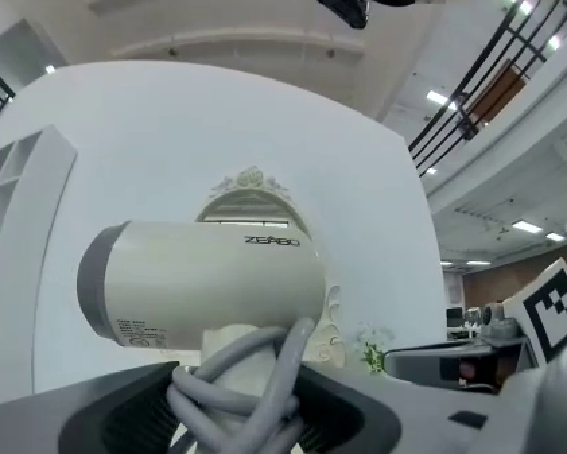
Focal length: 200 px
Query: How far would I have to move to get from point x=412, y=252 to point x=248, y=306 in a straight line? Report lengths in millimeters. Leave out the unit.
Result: 985
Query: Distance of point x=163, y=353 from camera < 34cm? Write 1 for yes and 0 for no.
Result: 0
